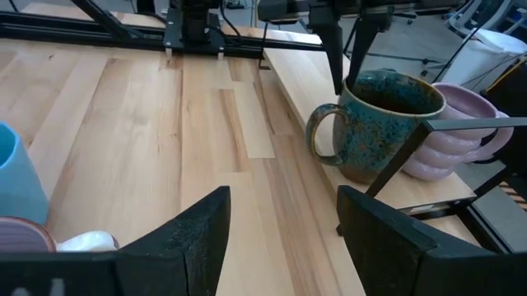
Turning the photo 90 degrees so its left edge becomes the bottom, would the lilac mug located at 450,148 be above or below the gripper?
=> Above.
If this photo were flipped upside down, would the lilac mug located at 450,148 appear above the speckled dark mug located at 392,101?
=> Yes.
